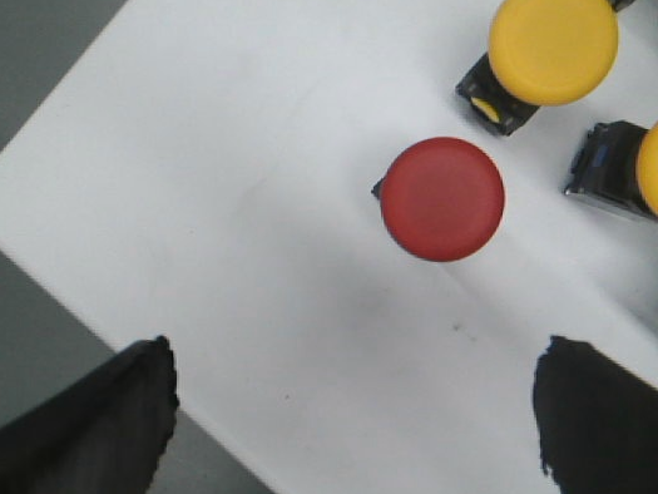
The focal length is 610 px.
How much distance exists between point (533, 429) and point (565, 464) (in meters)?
0.17

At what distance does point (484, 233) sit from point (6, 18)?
122.5cm

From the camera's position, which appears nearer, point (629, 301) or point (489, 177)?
point (489, 177)

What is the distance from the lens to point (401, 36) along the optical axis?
25.8 cm

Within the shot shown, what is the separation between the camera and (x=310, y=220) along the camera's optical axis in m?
0.27

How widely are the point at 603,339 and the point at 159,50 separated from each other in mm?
226

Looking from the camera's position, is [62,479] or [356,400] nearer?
[62,479]

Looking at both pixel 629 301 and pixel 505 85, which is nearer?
pixel 505 85

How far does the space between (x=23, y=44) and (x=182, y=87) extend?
3.470 feet

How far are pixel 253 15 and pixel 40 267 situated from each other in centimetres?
14.2

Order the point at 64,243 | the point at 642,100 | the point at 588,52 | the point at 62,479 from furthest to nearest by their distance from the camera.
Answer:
the point at 64,243 → the point at 642,100 → the point at 588,52 → the point at 62,479

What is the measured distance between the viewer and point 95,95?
0.27 m

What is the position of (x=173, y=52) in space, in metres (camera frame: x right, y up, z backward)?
(-0.066, 0.083, -0.266)

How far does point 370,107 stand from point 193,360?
0.13 meters

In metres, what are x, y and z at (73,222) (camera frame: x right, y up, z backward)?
(-0.110, 0.011, -0.273)

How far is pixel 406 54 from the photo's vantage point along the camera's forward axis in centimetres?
25.8

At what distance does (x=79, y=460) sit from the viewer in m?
0.08

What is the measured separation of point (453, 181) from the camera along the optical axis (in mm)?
186

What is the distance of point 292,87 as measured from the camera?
0.26m

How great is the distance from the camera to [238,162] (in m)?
0.27

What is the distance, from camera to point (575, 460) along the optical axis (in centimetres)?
10.1

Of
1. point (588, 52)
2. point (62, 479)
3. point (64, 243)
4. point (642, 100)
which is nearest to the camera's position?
point (62, 479)

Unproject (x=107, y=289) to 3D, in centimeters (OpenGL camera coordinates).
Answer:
(-9.6, -1.8, -27.3)
